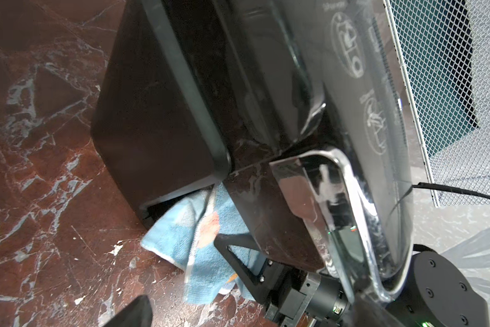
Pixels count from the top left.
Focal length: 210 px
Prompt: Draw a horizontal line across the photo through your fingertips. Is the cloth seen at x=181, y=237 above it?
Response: yes

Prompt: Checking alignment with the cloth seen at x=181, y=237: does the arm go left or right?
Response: left

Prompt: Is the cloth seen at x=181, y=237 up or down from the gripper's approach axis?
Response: down

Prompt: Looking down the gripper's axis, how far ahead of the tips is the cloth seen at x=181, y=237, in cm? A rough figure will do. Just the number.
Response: 11

